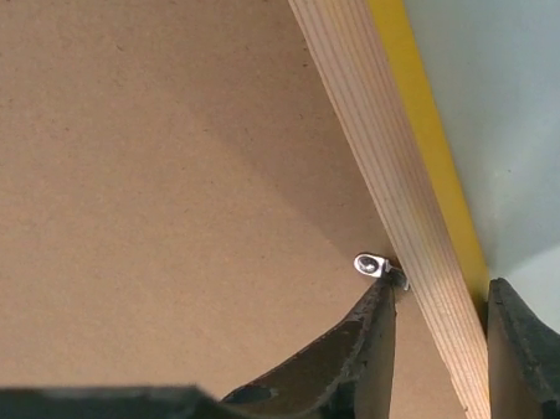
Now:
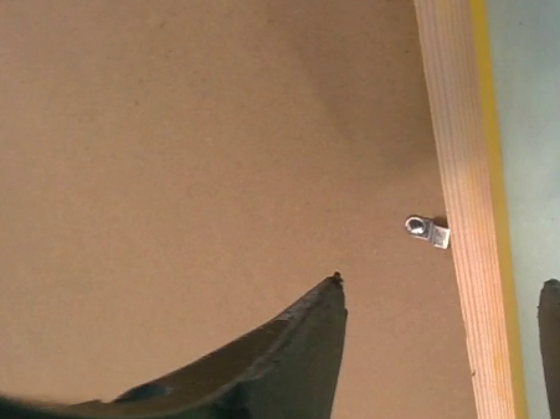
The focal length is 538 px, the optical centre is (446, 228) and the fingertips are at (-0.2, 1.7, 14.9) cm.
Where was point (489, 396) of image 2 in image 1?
out of view
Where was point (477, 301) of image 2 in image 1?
[455, 342]
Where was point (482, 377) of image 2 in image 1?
[476, 412]
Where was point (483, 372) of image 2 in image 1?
[476, 407]
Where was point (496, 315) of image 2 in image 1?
[478, 354]
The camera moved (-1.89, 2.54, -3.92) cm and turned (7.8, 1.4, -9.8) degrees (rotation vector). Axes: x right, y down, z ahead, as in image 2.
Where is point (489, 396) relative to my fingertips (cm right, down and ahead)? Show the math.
In image 1: out of view, so can't triangulate
Depth ~ 19.7 cm
Right of the camera = (x - centre x) * depth / focal length = (489 - 446) * 19.7 / 538 = 1.6 cm
Down from the camera = (y - centre y) * depth / focal length = (396 - 228) * 19.7 / 538 = 6.2 cm
From the fingertips = (right, down, depth) - fingertips = (1.6, 6.2, 19.7) - (-0.2, 1.7, 14.9) = (1.8, 4.5, 4.8) cm
Between the fingers? no
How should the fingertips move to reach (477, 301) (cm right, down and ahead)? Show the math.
In image 1: (455, 342)
Lens distortion: small
With the camera's turn undone = (455, 342) rotated by (-7.8, -1.4, 9.8) degrees = (415, 420)
Shift in y = 420 - 301 = 119 px
Pixels from centre = 420 - 228 = 192 px
Depth = (focal length * move down - pixels from centre * move ahead) / shift = (538 * 2.54 - 192 * (-3.92)) / 119 = (1366.52 - (-752.64)) / 119 = 2119.16 / 119 = 17.8 cm
Right of the camera = (x - centre x) * depth / focal length = (477 - 446) * 17.8 / 538 = 1.0 cm
Down from the camera = (y - centre y) * depth / focal length = (301 - 228) * 17.8 / 538 = 2.4 cm
From the fingertips = (right, down, depth) - fingertips = (1.0, 2.4, 17.8) - (-0.2, 1.7, 14.9) = (1.2, 0.7, 2.9) cm
Between the fingers? no
